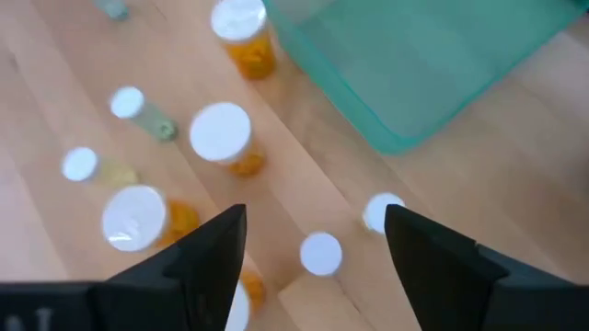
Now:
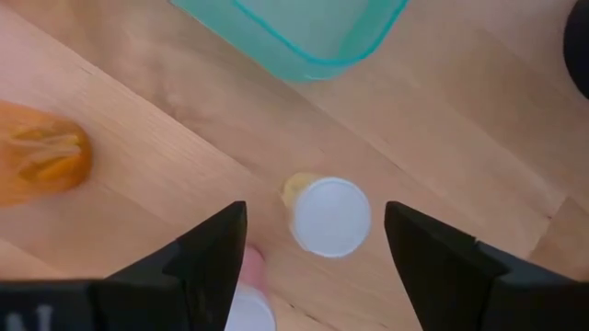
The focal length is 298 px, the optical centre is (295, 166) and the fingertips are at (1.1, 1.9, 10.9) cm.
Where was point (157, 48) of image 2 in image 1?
[314, 119]
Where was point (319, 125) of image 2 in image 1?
[393, 183]
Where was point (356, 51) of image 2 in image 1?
[420, 132]
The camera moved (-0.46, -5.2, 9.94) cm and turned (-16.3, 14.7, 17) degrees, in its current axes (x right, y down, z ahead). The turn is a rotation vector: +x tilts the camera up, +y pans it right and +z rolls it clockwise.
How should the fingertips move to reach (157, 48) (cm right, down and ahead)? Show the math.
Match in image 1: (314, 119)
Lens distortion: small
With the camera's turn undone = (314, 119) rotated by (16.3, -14.7, -17) degrees = (205, 32)
Parallax in x = 205 - 157 = 48 px
Pixels from centre = 205 - 295 = -90 px
Depth = (focal length * move right - pixels from centre * move ahead) / parallax = (298 * (-0.46) - (-90) * 9.94) / 48 = (-137.08 - (-894.6)) / 48 = 757.52 / 48 = 15.8 cm
Right of the camera = (x - centre x) * depth / focal length = (157 - 295) * 15.8 / 298 = -7.3 cm
Down from the camera = (y - centre y) * depth / focal length = (48 - 166) * 15.8 / 298 = -6.3 cm
Offset = (right, down, depth) - fingertips = (-7.3, -6.3, 15.8) - (1.1, 1.9, 10.9) = (-8.4, -8.2, 4.9) cm
Between the fingers? no
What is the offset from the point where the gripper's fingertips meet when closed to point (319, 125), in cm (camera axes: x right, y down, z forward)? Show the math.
Match in image 1: (393, 183)
Lens distortion: small
With the camera's turn undone = (393, 183) rotated by (16.3, -14.7, -17) degrees = (304, 81)
Parallax in y = 81 - 125 = -44 px
Pixels from centre = 81 - 166 = -85 px
Depth = (focal length * move down - pixels from centre * move ahead) / parallax = (298 * (-5.2) - (-85) * 9.94) / (-44) = (-1549.6 - (-844.9)) / (-44) = -704.7 / (-44) = 16.0 cm
Right of the camera = (x - centre x) * depth / focal length = (319 - 295) * 16.0 / 298 = 1.3 cm
Down from the camera = (y - centre y) * depth / focal length = (125 - 166) * 16.0 / 298 = -2.2 cm
Offset = (right, down, depth) - fingertips = (1.3, -2.2, 16.0) - (1.1, 1.9, 10.9) = (0.2, -4.1, 5.1) cm
Between the fingers? no
